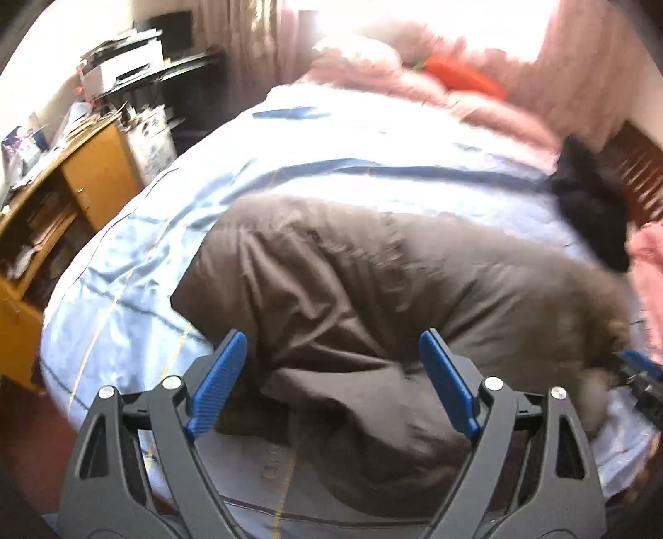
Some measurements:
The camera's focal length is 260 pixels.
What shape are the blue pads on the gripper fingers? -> Roughly rectangular
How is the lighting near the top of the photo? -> It is very bright and washed out, with strong light coming in behind the curtains.
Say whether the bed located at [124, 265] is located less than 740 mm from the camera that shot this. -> yes
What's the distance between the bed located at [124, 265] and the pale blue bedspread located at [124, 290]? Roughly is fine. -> 57 mm
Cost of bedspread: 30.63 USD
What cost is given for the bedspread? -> 30.63 USD
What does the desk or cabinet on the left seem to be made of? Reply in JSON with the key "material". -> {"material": "wood"}
